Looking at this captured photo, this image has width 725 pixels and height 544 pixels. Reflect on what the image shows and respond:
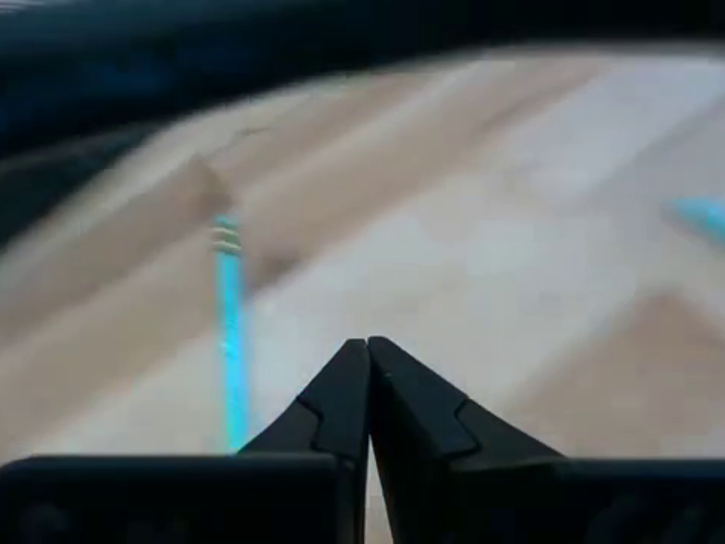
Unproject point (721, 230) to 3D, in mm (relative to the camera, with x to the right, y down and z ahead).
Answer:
(142, -16, 205)

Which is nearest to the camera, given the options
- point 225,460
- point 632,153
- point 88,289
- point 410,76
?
point 225,460

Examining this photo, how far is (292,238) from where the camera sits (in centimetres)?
21.0

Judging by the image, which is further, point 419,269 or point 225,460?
point 419,269

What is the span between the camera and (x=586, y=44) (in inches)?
9.96

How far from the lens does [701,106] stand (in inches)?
9.21

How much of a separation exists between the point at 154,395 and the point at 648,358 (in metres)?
0.184

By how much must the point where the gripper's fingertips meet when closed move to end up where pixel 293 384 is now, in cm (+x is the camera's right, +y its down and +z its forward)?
(-2.8, 2.2, 7.3)

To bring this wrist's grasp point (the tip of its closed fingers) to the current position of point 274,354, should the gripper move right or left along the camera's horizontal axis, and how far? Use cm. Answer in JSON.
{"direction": "left", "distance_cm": 3.6}

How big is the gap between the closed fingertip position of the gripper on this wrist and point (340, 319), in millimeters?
85

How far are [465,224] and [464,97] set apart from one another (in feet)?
0.236

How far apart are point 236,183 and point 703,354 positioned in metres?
0.198

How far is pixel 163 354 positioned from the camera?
0.620 ft

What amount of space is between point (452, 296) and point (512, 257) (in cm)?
3.0

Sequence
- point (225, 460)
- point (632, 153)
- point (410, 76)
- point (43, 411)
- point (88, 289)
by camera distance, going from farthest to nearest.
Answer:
point (410, 76) > point (632, 153) > point (88, 289) > point (43, 411) > point (225, 460)

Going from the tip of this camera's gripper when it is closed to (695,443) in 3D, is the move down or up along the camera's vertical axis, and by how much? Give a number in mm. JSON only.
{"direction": "down", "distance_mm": 37}

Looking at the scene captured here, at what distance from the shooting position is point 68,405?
181 mm

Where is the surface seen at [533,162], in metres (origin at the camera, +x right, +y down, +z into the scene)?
(0.076, -0.049, 0.224)

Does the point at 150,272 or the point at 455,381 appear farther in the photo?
the point at 150,272

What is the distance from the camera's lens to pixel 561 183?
21.8cm

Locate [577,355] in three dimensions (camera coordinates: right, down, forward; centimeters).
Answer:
(7.9, 3.1, 18.5)

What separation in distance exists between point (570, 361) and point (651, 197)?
8.4 centimetres

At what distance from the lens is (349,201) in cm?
21.8

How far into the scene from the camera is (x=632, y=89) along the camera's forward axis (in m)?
0.240

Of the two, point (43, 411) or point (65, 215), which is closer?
point (43, 411)

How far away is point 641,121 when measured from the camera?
9.11 inches

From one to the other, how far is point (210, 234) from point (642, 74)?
8.57 inches
